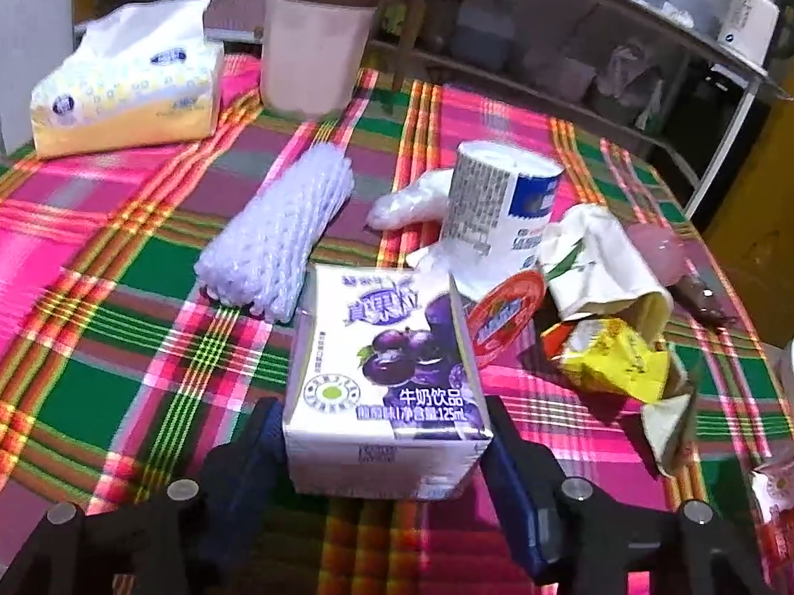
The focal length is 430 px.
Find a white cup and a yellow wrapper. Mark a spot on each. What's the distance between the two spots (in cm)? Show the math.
White cup: at (499, 216), depth: about 17.4 cm
Yellow wrapper: at (612, 364), depth: about 15.6 cm
Difference across the image: about 7.5 cm
Depth difference = 17.4 - 15.6 = 1.8 cm
Total distance = sqrt(difference across the image^2 + depth difference^2) = sqrt(7.5^2 + 1.8^2) = 7.7 cm
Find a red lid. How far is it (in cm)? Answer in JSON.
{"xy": [503, 318], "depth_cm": 16.1}
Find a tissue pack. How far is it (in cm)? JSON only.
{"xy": [127, 90], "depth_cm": 21.5}
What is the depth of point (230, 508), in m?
0.073
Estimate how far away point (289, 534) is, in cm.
11.6
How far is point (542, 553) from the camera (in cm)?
6.4
